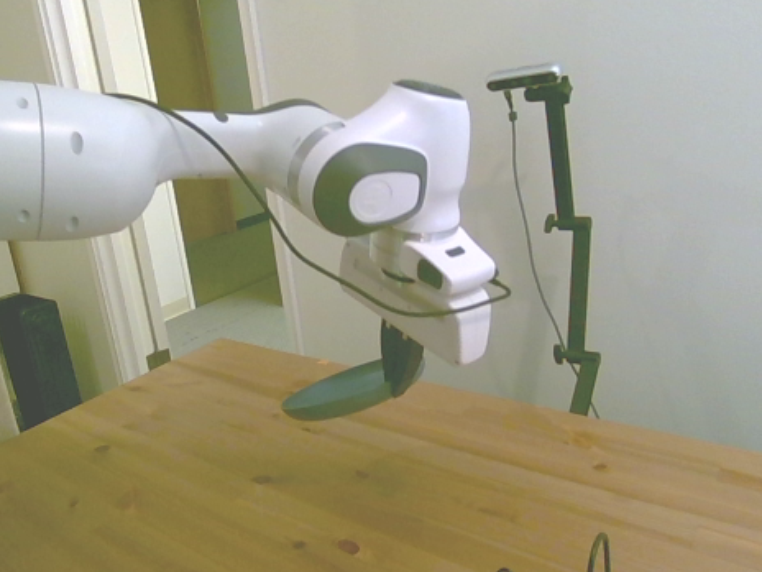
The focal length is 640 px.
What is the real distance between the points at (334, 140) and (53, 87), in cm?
21.6
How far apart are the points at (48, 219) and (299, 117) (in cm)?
25.3
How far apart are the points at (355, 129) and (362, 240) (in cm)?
18.2
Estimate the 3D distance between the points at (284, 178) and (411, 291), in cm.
18.0
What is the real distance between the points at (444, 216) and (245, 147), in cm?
19.6
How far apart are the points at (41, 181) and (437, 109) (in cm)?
32.3
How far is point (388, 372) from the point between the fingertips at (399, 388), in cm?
2.7
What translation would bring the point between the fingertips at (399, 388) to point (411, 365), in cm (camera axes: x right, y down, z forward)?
0.8, -3.1, -3.2
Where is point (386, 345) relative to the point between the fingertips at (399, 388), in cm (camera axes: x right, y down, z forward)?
-1.7, -5.1, -2.0
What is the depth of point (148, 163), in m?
0.45
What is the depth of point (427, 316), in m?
0.64
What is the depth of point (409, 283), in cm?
65.0
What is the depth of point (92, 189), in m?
0.42
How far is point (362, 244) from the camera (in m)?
0.69
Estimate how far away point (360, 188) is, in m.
0.53
